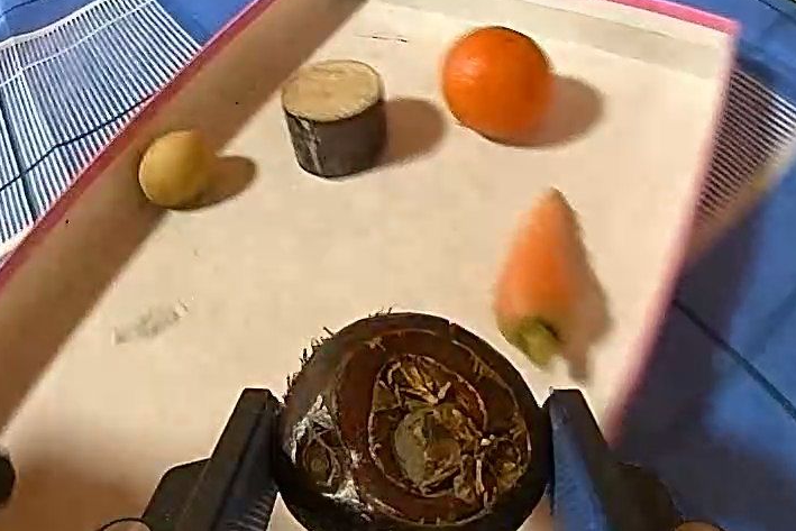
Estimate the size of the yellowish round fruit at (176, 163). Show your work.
Actual size ≈ 2.7 cm
Edge pixels: (176, 131), (176, 208)
Apparent size = 208 - 131 = 77 px
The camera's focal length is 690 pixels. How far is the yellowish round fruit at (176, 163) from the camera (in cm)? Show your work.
Distance from the camera = focal length · actual size / apparent size = 690 · 2.7 / 77 = 24.2 cm
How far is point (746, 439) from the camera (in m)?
0.170
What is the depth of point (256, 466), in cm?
9.7
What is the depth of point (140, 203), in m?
0.245
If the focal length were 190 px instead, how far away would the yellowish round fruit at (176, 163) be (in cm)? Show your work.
Distance from the camera = focal length · actual size / apparent size = 190 · 2.7 / 77 = 6.7 cm
